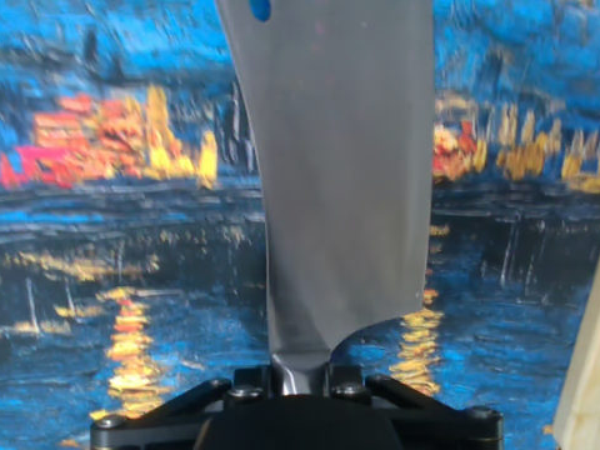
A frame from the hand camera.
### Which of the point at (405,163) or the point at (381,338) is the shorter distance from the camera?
the point at (405,163)

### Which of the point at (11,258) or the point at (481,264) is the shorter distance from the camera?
the point at (11,258)

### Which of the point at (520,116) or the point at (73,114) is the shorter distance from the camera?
the point at (73,114)

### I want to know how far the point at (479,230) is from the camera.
0.267 m

